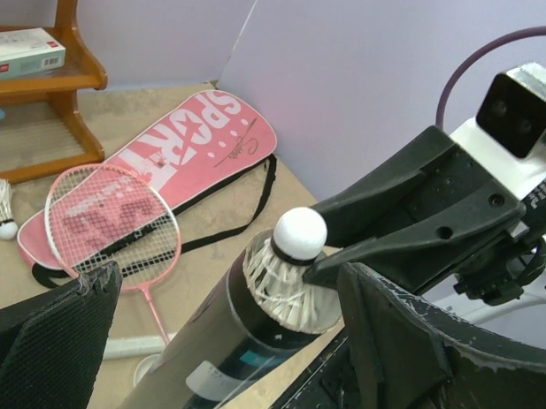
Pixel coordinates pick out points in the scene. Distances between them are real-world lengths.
Q1. If I drew a straight line from the spot at (x=493, y=368) to the spot at (x=1, y=268), how long would it be?
A1. approx. 596 millimetres

Q2. I'd like to know the distance between the spot at (x=363, y=271) and the spot at (x=312, y=390).
A2. approx. 551 millimetres

Q3. Tell me how far it is between the spot at (x=21, y=111) and the spot at (x=544, y=182).
A3. approx. 778 millimetres

Q4. which one closer to camera, the spot at (x=544, y=182) or the spot at (x=1, y=268)?
A4. the spot at (x=544, y=182)

